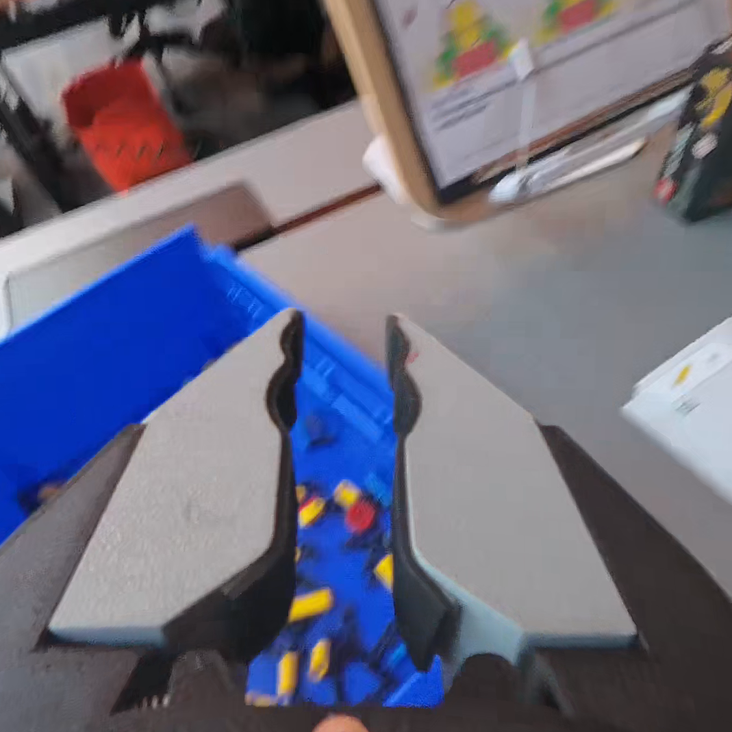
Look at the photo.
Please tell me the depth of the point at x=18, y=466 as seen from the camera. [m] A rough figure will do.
0.36 m

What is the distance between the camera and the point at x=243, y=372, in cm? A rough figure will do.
11 cm

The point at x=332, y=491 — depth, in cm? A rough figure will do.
34 cm

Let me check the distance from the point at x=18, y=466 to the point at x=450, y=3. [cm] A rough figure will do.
41 cm

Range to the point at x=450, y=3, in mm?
351 mm

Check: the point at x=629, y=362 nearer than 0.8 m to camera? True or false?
true

